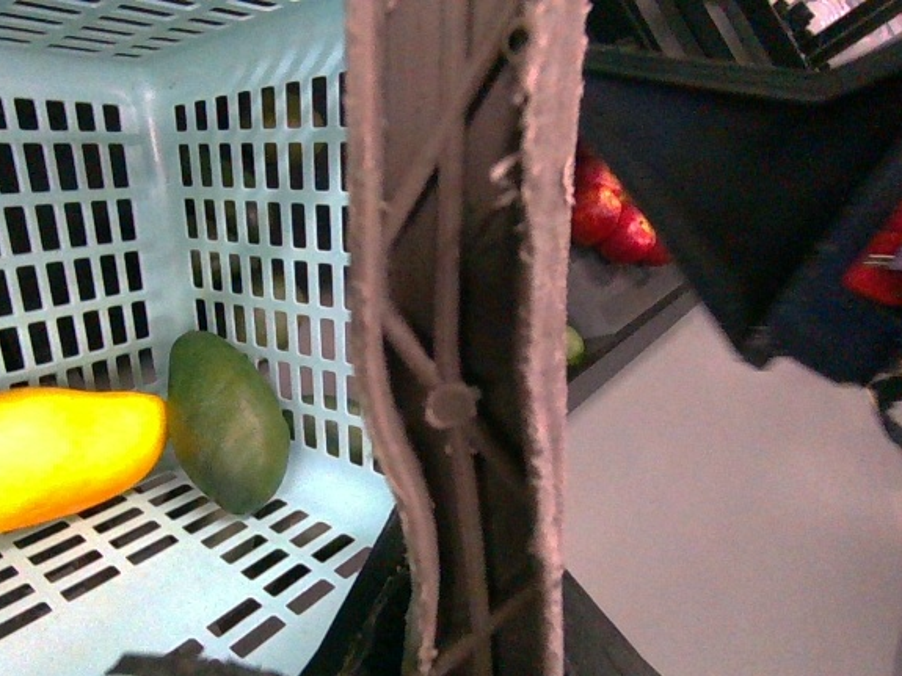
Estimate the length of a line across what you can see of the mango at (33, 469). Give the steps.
Actual size ≈ 6.2 cm
Endpoints: (33, 388), (33, 526)
Size in the image = 526 − 388 = 138 px
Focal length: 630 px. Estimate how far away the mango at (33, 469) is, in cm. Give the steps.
Distance = focal length × actual size / size in the image = 630 × 6.2 / 138 = 28.3 cm
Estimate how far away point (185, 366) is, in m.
0.32
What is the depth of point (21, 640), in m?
0.24
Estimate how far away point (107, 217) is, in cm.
31.3
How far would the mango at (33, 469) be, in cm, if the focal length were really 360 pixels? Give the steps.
Distance = focal length × actual size / size in the image = 360 × 6.2 / 138 = 16.2 cm
